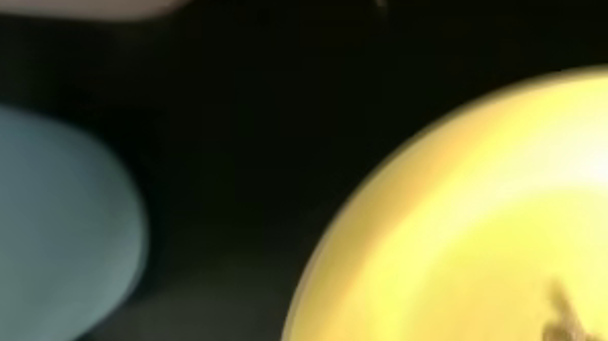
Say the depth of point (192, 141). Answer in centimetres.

about 18.3cm

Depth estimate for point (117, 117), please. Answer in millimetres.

about 189mm

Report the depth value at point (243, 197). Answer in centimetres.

about 17.9cm

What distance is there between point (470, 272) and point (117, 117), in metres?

about 0.104m

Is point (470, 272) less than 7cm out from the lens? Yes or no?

no

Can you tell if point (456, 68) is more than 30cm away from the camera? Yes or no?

no

